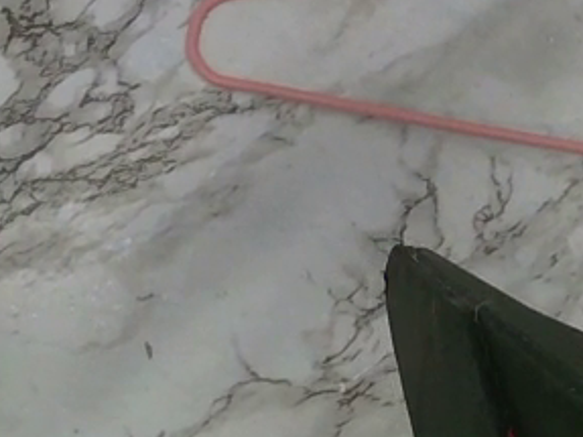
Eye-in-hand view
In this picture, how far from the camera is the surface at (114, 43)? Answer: The surface at (114, 43) sits about 28.7 cm away.
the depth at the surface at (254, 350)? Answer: That's 29.8 cm.
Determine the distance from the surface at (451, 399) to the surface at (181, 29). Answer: Somewhere around 20.3 cm.
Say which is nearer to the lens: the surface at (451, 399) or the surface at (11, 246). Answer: The surface at (451, 399) is nearer the lens.
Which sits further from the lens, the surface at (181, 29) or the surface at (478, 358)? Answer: The farther one is the surface at (181, 29).
